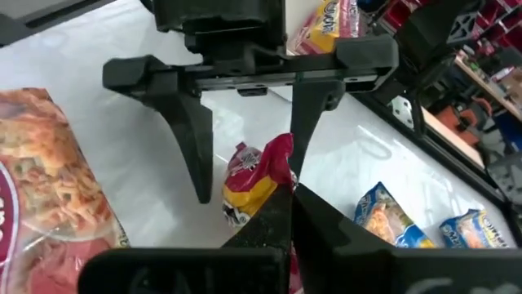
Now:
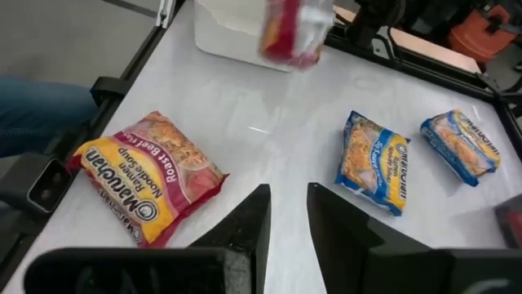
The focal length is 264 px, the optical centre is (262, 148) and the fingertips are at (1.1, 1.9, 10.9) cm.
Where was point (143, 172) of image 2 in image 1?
out of view
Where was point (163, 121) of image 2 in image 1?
[48, 113]
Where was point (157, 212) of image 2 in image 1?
out of view
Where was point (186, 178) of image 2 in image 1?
[29, 262]
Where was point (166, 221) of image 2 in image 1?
out of view
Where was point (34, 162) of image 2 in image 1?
out of view
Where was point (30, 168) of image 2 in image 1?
out of view
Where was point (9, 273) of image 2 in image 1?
out of view
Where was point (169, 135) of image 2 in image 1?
[42, 145]
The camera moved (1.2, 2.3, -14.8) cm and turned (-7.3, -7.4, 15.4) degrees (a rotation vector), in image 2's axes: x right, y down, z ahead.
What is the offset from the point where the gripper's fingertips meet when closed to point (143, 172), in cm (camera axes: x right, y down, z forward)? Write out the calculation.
In image 1: out of view, so can't triangulate
Depth: about 26.1 cm
Right of the camera = (x - centre x) * depth / focal length = (143 - 262) * 26.1 / 264 = -11.8 cm
Down from the camera = (y - centre y) * depth / focal length = (172 - 148) * 26.1 / 264 = 2.4 cm
Offset = (right, down, depth) - fingertips = (-11.8, 2.4, 26.1) - (1.1, 1.9, 10.9) = (-12.9, 0.5, 15.2) cm
Between the fingers? no
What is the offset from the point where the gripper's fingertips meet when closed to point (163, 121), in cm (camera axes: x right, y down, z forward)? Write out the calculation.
In image 1: (48, 113)
Lens distortion: small
With the camera's turn undone = (48, 113) rotated by (7.3, 7.4, -15.4) degrees = (92, 133)
Parallax in x = 92 - 163 = -71 px
Pixels from centre = 92 - 262 = -170 px
Depth = (focal length * move right - pixels from centre * move ahead) / parallax = (264 * 1.2 - (-170) * (-14.8)) / (-71) = (316.8 - 2516) / (-71) = -2199.2 / (-71) = 31.0 cm
Right of the camera = (x - centre x) * depth / focal length = (163 - 262) * 31.0 / 264 = -11.6 cm
Down from the camera = (y - centre y) * depth / focal length = (121 - 148) * 31.0 / 264 = -3.2 cm
Offset = (right, down, depth) - fingertips = (-11.6, -3.2, 31.0) - (1.1, 1.9, 10.9) = (-12.7, -5.1, 20.1) cm
Between the fingers? no
